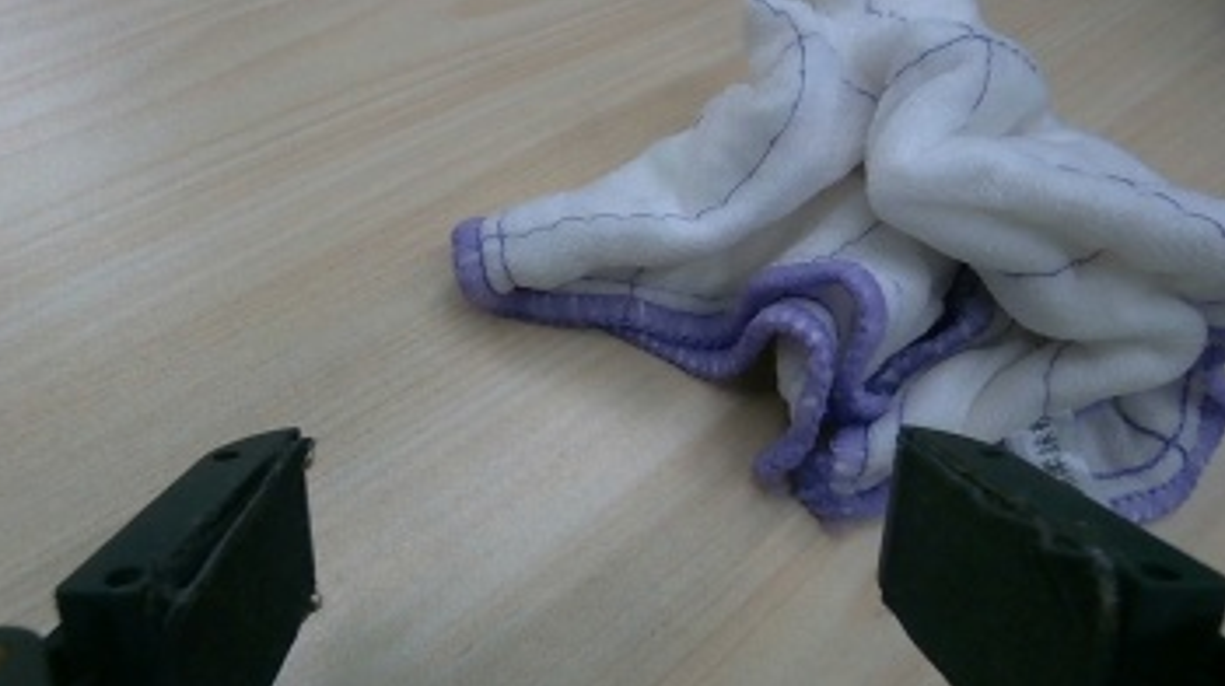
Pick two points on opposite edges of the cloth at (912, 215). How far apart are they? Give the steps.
Physical span ≈ 8.6 cm
Opposite edges: (755, 470), (1016, 47)
Span in the image = √((1016 − 755)² + (470 − 47)²) = 497 px
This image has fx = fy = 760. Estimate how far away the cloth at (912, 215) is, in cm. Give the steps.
Depth = focal length × physical span ÷ span in the image = 760 × 8.6 ÷ 497 = 13.2 cm
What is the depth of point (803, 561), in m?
0.133
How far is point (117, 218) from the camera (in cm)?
15.2
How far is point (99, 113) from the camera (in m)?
0.168
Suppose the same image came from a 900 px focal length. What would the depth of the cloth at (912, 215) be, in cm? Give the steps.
Depth = focal length × physical span ÷ span in the image = 900 × 8.6 ÷ 497 = 15.6 cm
